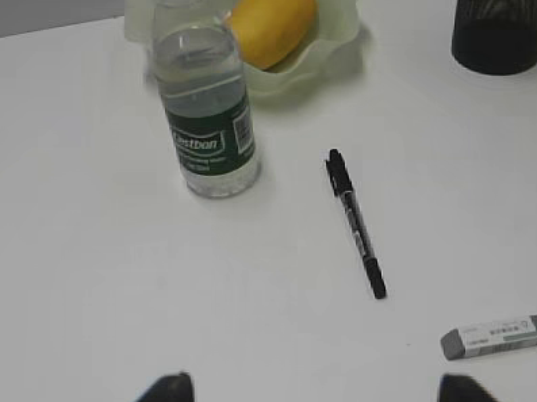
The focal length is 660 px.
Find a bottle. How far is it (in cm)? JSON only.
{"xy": [196, 65], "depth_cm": 41.6}
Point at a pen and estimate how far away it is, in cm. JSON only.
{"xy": [334, 165], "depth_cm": 49.8}
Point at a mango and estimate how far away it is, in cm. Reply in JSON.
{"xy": [272, 18], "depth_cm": 56.6}
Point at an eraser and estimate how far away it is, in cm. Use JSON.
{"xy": [470, 341], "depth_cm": 38.9}
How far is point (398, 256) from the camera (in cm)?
44.8
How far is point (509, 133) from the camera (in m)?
0.521
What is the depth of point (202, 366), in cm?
40.2
